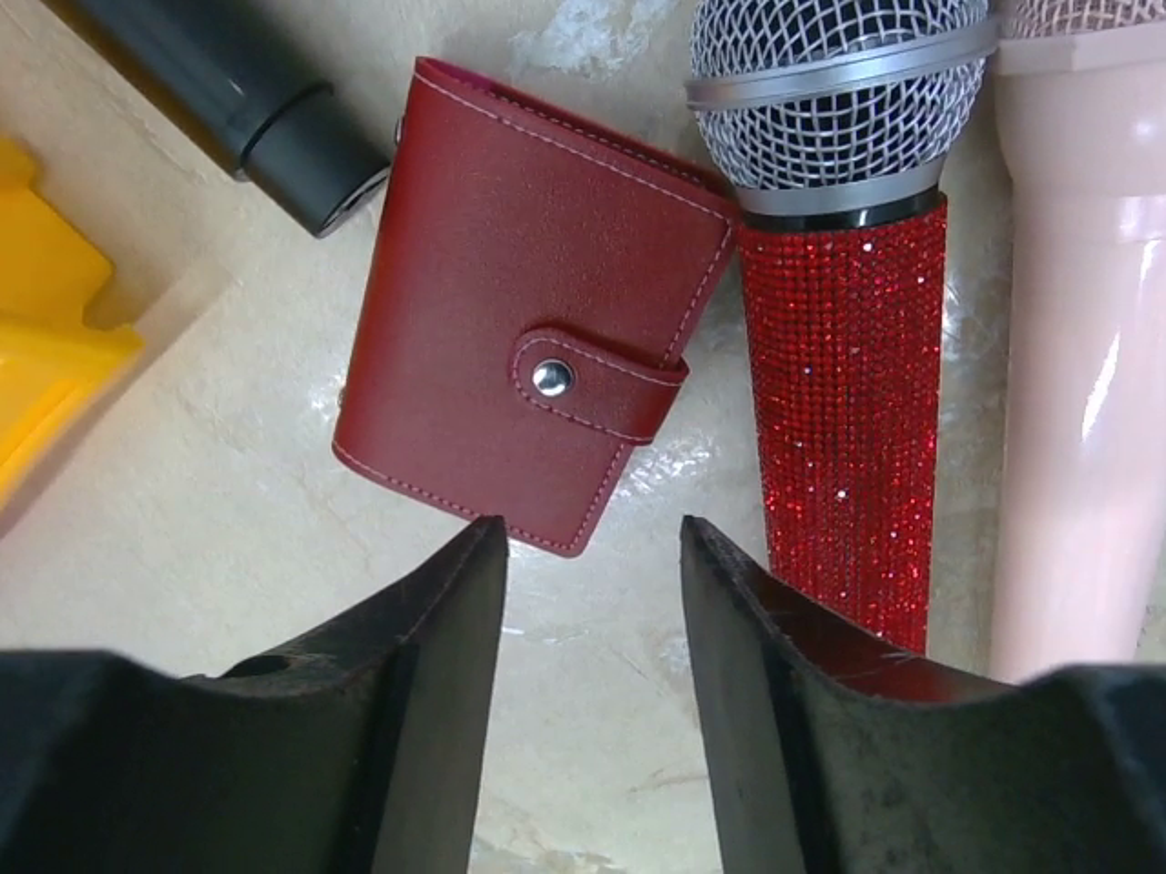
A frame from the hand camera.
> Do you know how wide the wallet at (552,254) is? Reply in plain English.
Around 7.9 cm, I'd say.
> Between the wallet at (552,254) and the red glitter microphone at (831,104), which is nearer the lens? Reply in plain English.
The red glitter microphone is closer to the camera.
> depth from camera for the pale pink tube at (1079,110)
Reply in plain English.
The depth is 11.2 cm.
